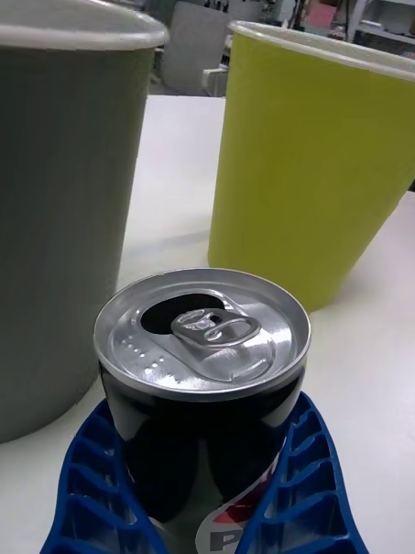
Operator: Find the distance between the gray bin @ (52, 210) and the camera. Answer null if you can't see it.
Robot: 13.9 centimetres
Operator: What's the distance between the surface at (397, 8) and the surface at (300, 92)?
Robot: 416.9 centimetres
Operator: In the actual world, the green bin @ (319, 156) is how far from the surface at (87, 196)? Answer null if you can't see it.
Robot: 18.0 centimetres
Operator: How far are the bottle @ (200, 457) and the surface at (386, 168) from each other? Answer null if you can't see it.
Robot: null
